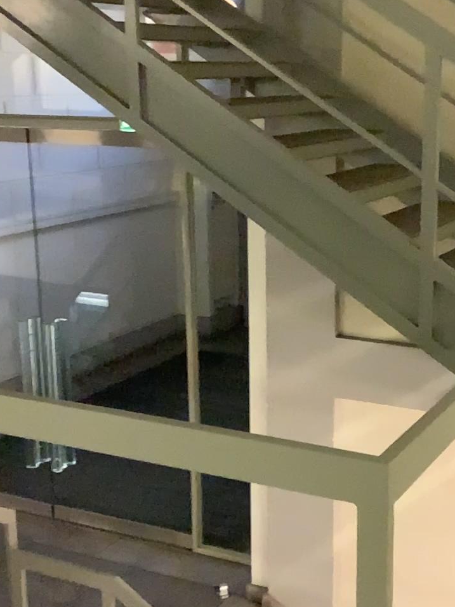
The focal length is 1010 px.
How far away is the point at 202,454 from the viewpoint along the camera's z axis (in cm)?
179

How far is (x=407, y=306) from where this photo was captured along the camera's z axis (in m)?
3.85

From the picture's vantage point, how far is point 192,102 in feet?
13.6

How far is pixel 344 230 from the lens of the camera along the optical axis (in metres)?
3.92

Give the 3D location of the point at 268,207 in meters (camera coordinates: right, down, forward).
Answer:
(0.17, -0.39, 4.06)

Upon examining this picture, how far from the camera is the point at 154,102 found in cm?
417

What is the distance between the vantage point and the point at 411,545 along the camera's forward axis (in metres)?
2.43

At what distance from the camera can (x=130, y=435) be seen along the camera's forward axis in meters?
1.84

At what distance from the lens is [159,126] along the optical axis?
419 centimetres

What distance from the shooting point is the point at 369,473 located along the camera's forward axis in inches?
63.7
